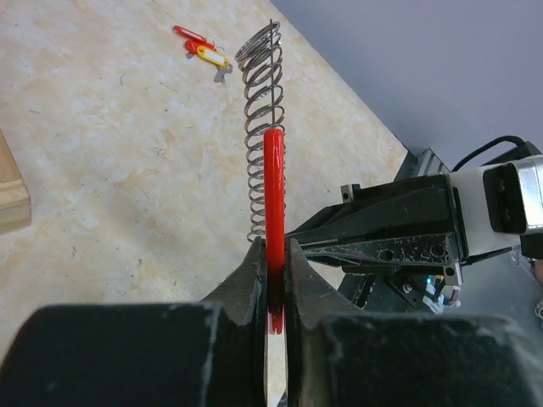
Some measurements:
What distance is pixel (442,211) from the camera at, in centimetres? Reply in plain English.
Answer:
Pixel (442,211) lies at roughly 21.8 cm from the camera.
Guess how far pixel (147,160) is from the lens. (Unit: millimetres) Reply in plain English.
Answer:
The z-distance from the camera to pixel (147,160) is 353 mm.
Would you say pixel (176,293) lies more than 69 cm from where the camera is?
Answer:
Nope
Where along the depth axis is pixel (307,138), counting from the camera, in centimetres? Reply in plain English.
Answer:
Pixel (307,138) sits 52.2 cm from the camera.
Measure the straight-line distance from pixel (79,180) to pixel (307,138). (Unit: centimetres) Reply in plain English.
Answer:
Between pixel (79,180) and pixel (307,138), the distance is 32.8 cm.
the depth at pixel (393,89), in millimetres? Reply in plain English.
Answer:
Seen from the camera, pixel (393,89) lies at a depth of 708 mm.
